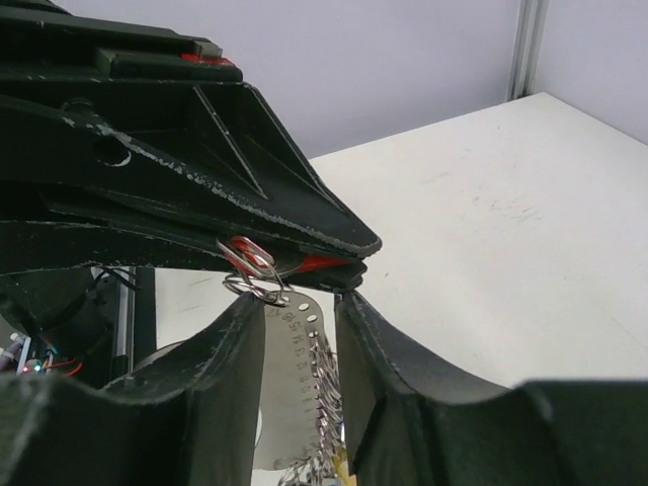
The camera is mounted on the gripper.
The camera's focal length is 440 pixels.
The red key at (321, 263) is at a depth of 14.2 centimeters.
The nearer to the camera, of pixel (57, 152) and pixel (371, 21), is pixel (57, 152).
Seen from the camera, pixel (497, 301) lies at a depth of 47.2 centimeters.
